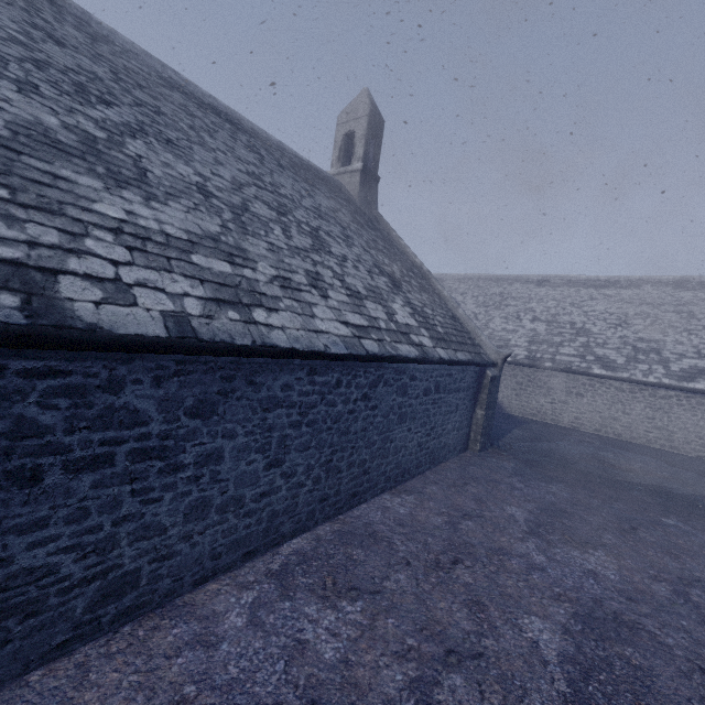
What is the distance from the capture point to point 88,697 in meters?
2.80

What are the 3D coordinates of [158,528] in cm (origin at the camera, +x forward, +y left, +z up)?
(361, 199, -180)

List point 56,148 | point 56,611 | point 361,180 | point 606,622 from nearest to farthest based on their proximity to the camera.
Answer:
point 56,611 → point 56,148 → point 606,622 → point 361,180

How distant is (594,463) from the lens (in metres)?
11.8

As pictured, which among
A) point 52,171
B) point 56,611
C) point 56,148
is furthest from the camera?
point 56,148

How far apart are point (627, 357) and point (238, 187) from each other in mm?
19229

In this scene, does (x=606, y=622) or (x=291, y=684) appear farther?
(x=606, y=622)

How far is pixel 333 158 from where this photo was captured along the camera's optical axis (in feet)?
48.4

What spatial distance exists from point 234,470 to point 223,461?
0.76 feet

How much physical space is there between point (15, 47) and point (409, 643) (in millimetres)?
8851

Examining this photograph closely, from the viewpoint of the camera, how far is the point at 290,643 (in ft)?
11.6

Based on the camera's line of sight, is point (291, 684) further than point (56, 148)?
No

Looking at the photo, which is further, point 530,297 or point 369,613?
point 530,297

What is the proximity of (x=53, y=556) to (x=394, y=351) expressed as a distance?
5.17 m

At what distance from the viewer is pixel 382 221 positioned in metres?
14.1

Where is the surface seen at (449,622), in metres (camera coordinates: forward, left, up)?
(4.09, -1.13, -3.13)

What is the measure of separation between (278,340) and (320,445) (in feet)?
6.50

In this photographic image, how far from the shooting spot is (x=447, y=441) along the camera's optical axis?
32.0 feet

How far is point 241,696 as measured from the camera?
297 centimetres

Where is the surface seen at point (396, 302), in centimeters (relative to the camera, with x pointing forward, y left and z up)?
(866, -107, 123)

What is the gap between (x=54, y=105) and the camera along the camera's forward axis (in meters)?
4.41

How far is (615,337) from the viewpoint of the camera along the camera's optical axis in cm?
1855

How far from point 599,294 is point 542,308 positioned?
11.1 ft
